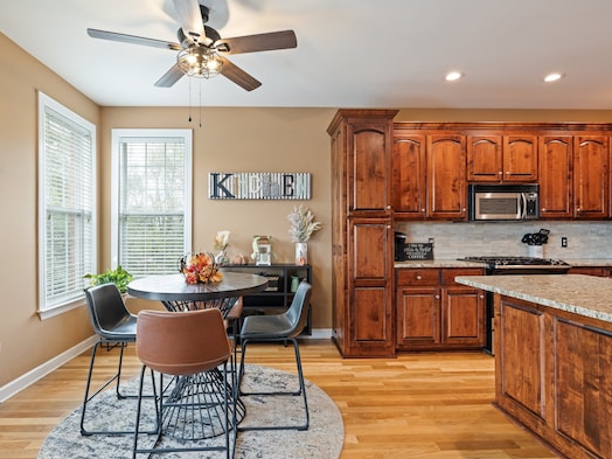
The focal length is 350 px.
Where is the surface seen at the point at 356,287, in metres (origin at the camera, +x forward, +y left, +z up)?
(3.57, -0.50, -0.58)

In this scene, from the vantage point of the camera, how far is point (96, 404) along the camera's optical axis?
2.43 meters

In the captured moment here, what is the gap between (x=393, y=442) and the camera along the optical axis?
2152mm

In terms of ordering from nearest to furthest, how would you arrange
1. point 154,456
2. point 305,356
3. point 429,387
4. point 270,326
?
point 154,456
point 270,326
point 429,387
point 305,356

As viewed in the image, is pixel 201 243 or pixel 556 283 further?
pixel 201 243

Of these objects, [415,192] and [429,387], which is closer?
[429,387]

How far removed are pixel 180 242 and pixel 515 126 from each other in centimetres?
399

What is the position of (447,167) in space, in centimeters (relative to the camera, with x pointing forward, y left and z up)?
(399, -155, 68)

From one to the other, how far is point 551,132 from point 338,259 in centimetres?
276

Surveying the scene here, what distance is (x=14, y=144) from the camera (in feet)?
8.49

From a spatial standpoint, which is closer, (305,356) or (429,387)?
(429,387)

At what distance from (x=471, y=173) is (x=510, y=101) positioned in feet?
3.21

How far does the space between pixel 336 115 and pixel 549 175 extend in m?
2.49

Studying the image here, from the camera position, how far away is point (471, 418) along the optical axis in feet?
8.11

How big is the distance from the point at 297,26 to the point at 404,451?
9.35 feet

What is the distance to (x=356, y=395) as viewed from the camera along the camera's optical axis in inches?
108

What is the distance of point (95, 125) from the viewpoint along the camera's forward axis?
150 inches

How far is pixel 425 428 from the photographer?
7.64ft

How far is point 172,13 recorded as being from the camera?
233 cm

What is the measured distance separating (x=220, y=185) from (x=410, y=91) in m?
2.32

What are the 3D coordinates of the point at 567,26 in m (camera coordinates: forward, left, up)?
(2.67, -1.86, 1.46)

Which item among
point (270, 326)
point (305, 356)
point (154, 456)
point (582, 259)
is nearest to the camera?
point (154, 456)

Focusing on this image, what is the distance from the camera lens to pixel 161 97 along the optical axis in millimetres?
3755
